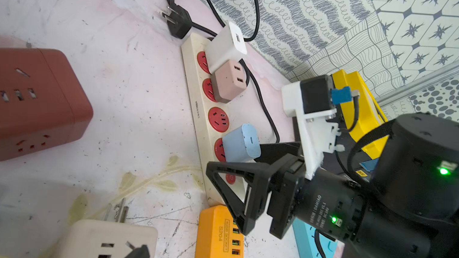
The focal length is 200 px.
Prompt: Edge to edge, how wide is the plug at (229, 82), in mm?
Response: approximately 52 mm

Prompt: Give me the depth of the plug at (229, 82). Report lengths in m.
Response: approximately 0.275 m

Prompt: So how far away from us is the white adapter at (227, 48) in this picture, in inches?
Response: approximately 11.0 in

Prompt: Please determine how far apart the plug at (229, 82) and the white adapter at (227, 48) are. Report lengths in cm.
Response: approximately 4.6 cm

